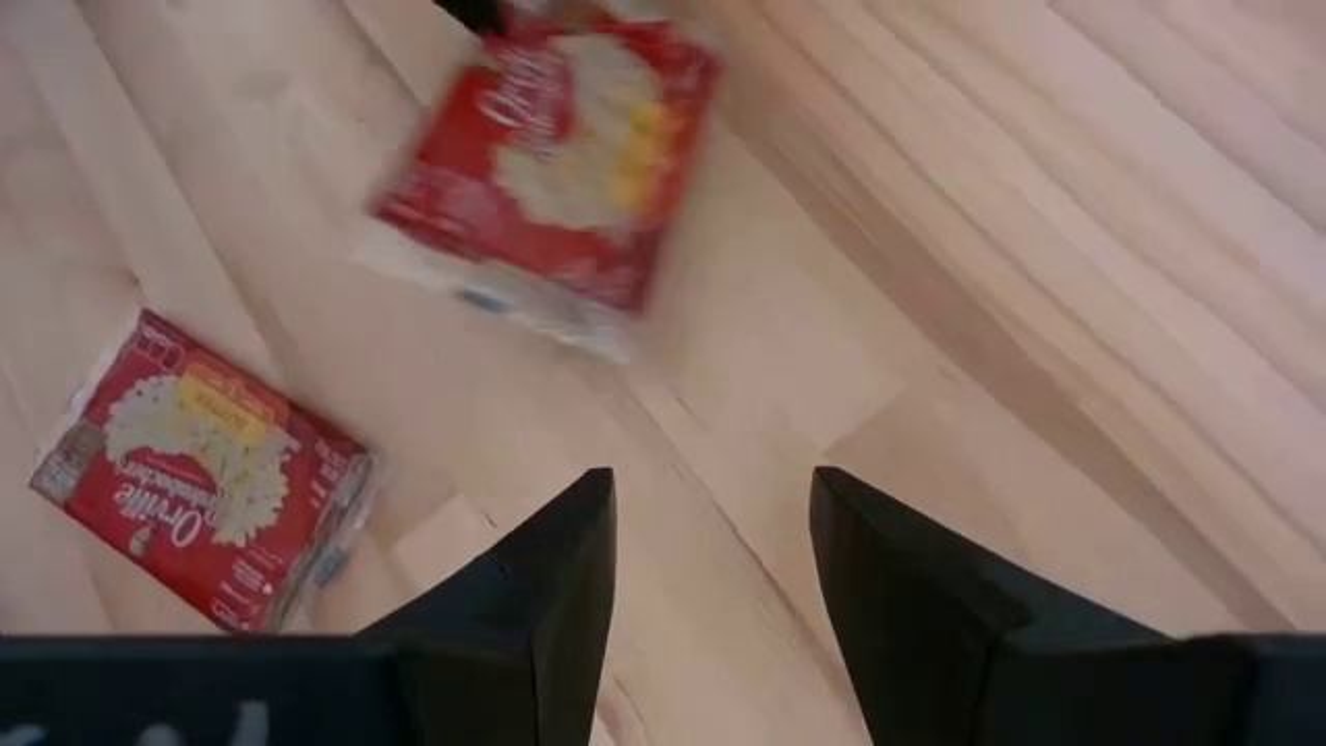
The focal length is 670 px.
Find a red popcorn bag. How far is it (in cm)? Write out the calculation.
Position in the image: (214, 479)
Edges: (145, 568), (271, 388)
Span in the image = sqrt((271 - 145)^2 + (568 - 388)^2) = 220 px
Physical span ≈ 10.0 cm
Depth = focal length * physical span / span in the image = 670 * 10.0 / 220 = 30.5 cm
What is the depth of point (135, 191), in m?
0.380
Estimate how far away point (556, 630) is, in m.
0.066
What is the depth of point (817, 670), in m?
0.263
